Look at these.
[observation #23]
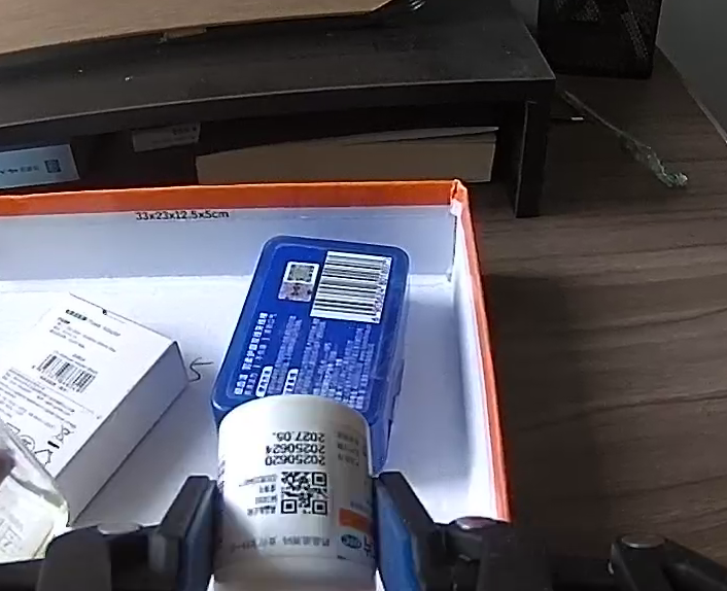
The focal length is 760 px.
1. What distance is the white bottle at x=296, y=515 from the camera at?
around 12.6 cm
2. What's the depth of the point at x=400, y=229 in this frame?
around 31.9 cm
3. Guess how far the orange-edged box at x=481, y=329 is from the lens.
around 25.1 cm
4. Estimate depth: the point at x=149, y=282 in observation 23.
around 33.7 cm
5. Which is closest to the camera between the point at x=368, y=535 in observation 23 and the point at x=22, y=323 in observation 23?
the point at x=368, y=535 in observation 23
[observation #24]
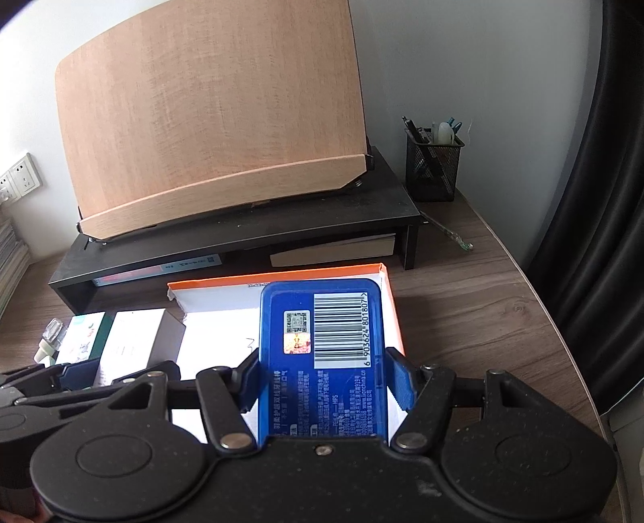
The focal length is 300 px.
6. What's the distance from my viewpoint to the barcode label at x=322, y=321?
around 12.3 cm
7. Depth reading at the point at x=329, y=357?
around 11.8 cm
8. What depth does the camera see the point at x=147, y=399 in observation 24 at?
around 7.7 cm
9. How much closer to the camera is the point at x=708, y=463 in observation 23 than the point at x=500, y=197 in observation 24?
26.9 cm
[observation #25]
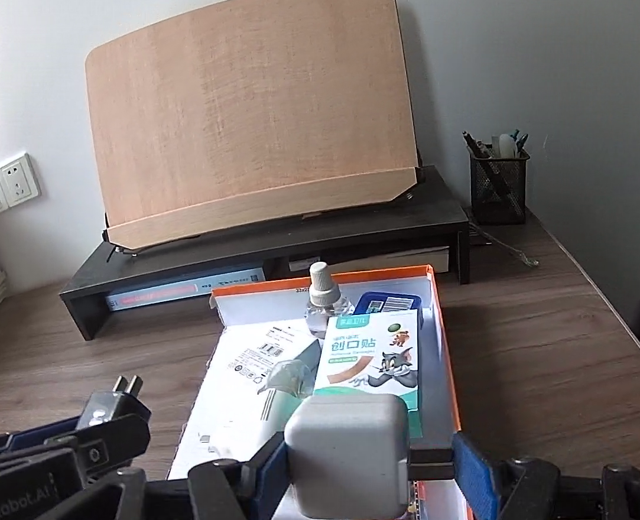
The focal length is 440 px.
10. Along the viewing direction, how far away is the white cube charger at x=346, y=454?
around 12.0 cm
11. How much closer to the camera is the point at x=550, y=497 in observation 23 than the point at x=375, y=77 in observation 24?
10.5 cm
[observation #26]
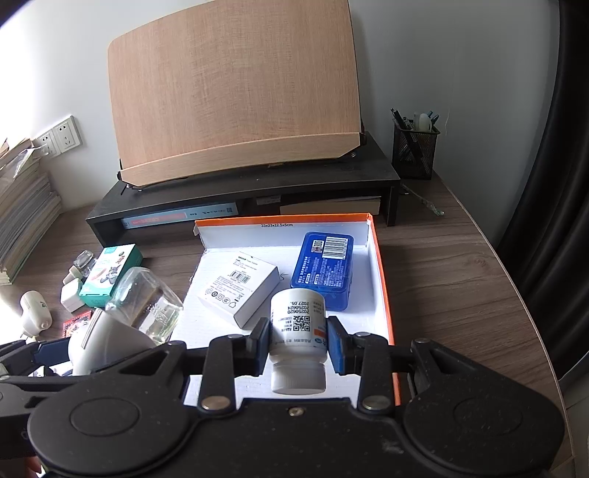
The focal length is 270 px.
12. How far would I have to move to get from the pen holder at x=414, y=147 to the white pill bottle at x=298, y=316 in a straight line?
around 43.0 cm
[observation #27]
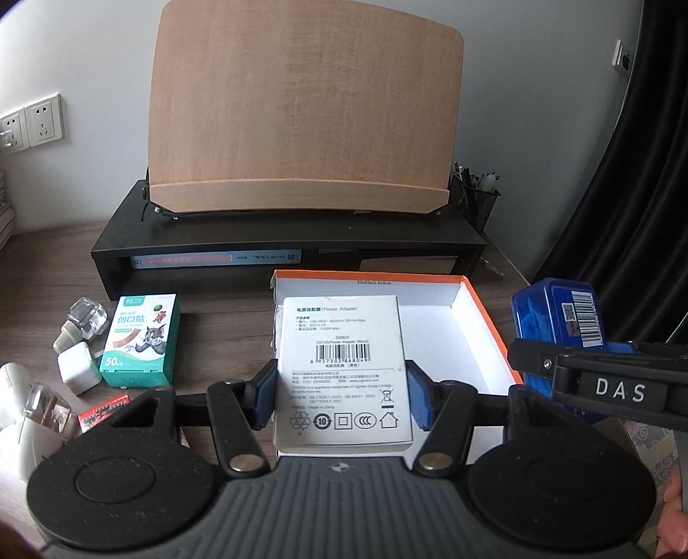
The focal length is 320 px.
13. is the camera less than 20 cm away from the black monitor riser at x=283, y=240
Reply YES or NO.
NO
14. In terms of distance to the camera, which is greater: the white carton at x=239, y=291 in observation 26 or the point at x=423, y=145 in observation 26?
the point at x=423, y=145 in observation 26
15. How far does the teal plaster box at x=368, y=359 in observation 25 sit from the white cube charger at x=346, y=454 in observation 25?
around 17.8 cm
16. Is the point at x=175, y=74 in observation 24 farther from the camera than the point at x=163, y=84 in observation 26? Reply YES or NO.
NO
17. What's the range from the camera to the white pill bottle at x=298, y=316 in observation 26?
around 13.2 cm
